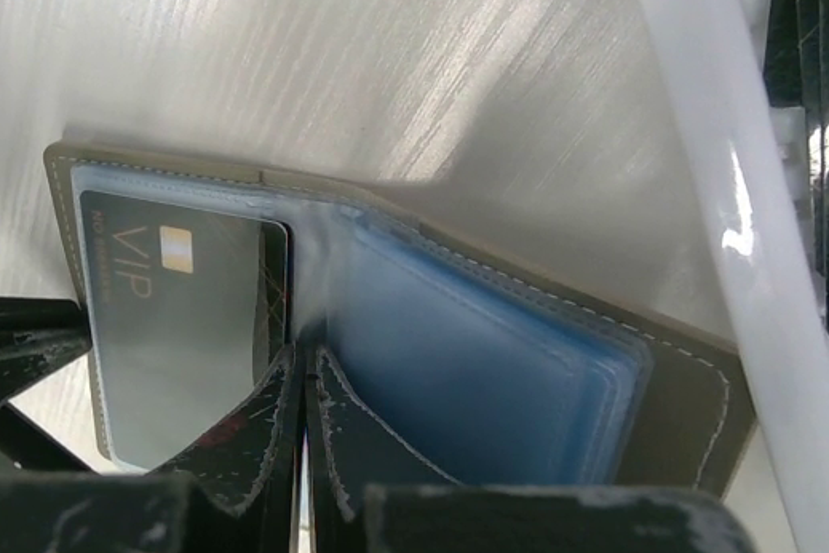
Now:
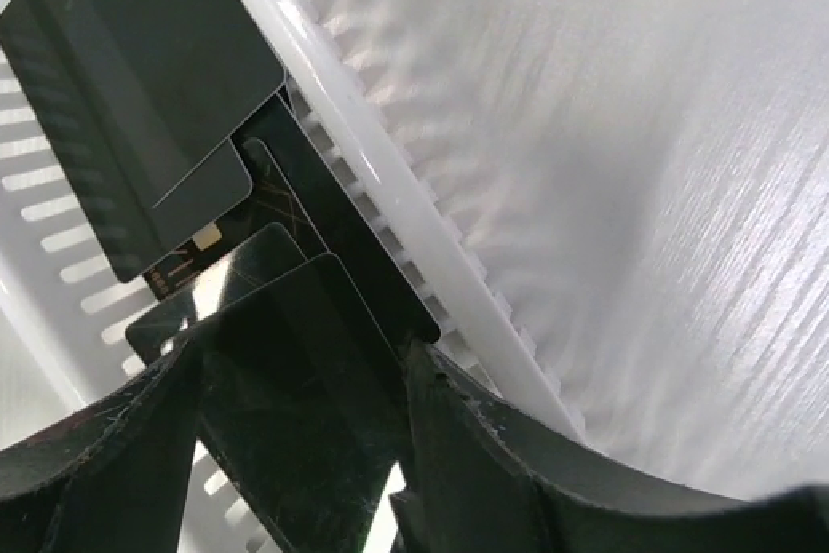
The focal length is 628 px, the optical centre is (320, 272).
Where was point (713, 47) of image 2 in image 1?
out of view
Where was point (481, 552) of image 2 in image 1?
on the gripper
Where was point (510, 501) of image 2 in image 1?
on the gripper
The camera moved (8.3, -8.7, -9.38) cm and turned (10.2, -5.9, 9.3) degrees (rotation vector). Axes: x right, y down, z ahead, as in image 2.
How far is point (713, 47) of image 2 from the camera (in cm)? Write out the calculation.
Same point in image 1: out of view, so can't triangulate
Depth ≈ 10.9 cm
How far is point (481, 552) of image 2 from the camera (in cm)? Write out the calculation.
Same point in image 1: it moves with the camera, so can't triangulate
Depth ≈ 8.7 cm
